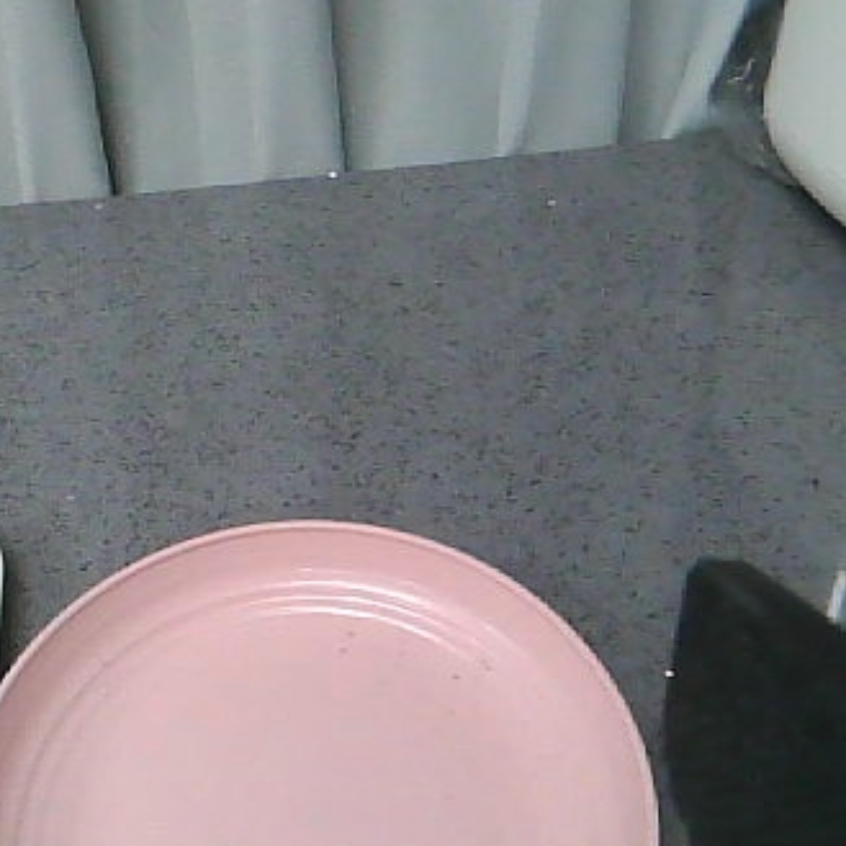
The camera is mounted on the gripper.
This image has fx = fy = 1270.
in-plane offset from the gripper's centerline to the pink plate seen at (304, 754): 8 millimetres right and 196 millimetres down.
axial distance tip to the pink plate seen at (304, 754): 224 millimetres.
